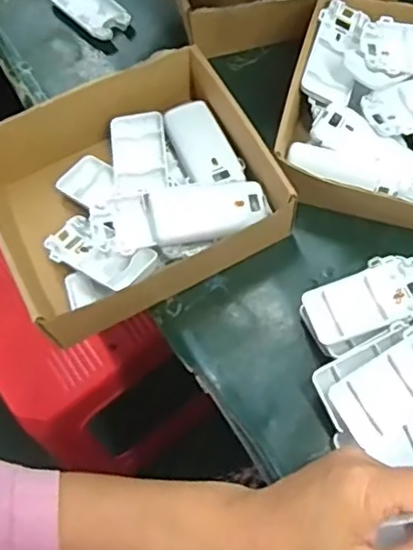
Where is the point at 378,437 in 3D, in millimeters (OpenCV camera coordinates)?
(115, 107, 424)

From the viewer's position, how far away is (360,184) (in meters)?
0.481

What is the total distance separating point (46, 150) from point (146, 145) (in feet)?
0.277

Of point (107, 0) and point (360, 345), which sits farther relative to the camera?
point (107, 0)

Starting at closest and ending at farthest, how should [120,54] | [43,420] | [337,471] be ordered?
1. [337,471]
2. [120,54]
3. [43,420]

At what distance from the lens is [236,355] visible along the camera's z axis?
487mm

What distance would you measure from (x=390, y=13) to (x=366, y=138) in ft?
0.393

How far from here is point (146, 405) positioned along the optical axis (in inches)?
39.77

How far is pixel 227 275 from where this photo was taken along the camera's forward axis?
20.18 inches

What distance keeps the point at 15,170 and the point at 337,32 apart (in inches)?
12.01

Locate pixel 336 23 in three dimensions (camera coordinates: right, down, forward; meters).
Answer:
(0.116, -0.224, 0.527)

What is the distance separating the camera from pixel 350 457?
34.1cm

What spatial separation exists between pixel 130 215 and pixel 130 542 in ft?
0.784

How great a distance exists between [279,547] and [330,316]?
0.549 feet

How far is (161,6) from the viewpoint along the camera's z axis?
620 millimetres

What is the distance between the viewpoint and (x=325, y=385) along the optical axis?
0.436 meters

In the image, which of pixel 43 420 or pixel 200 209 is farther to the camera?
pixel 43 420

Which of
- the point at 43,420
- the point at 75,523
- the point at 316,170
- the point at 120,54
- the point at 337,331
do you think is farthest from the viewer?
the point at 43,420

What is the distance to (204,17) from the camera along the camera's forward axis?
535 millimetres

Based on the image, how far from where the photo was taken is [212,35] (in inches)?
21.63

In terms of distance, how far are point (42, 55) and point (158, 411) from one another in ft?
1.946

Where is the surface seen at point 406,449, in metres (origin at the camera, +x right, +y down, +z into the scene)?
(0.134, 0.116, 0.426)

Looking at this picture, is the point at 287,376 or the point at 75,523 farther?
the point at 287,376
